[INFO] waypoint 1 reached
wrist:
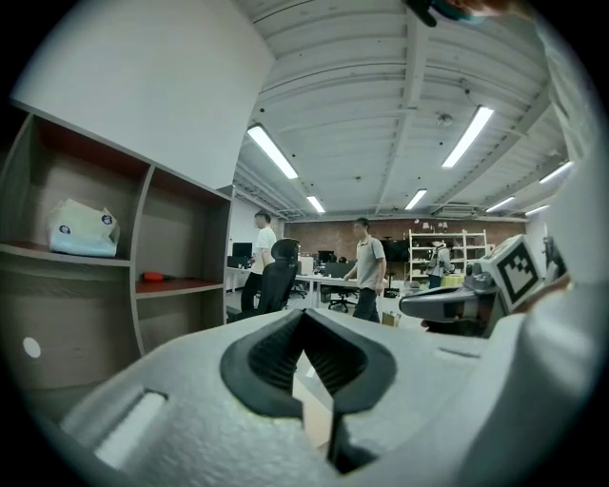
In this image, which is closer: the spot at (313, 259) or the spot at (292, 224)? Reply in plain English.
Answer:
The spot at (313, 259) is in front.
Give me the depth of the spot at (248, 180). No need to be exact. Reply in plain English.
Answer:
The depth is 3.0 m.
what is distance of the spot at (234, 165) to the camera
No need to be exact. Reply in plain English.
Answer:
It's about 0.6 m away.
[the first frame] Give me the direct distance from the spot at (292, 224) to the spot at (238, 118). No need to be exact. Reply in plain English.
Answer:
Approximately 4.9 m.
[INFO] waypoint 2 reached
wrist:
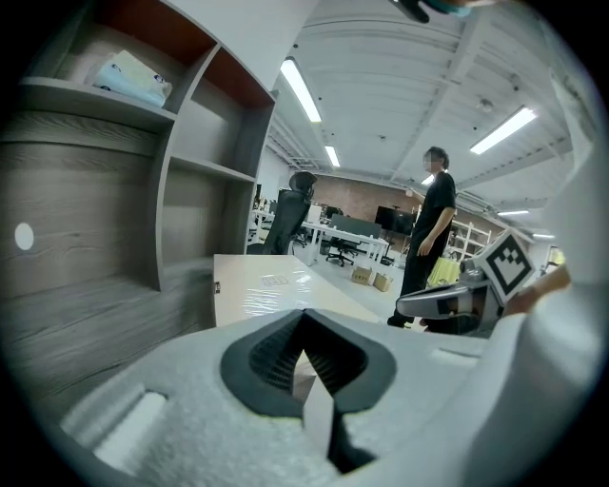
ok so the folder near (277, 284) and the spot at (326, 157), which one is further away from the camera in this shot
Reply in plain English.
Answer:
Probably the spot at (326, 157).
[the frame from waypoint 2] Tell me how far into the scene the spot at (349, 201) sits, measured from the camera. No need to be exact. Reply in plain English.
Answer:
About 4.6 m.
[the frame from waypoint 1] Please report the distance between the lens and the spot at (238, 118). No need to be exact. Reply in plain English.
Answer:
The depth is 0.6 m.
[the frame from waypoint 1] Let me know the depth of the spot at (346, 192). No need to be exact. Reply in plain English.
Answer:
That's 3.8 m.
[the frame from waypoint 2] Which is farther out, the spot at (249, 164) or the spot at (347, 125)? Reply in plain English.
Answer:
Looks like the spot at (347, 125).
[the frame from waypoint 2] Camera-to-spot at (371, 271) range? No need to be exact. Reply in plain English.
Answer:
2.2 m from the camera.
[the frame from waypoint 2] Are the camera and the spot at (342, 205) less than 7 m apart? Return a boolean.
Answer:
True
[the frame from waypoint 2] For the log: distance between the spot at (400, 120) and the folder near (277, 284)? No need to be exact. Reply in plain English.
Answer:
About 3.1 m apart.
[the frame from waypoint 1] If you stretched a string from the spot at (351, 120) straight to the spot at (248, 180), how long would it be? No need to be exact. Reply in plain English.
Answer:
It's about 2.4 m.
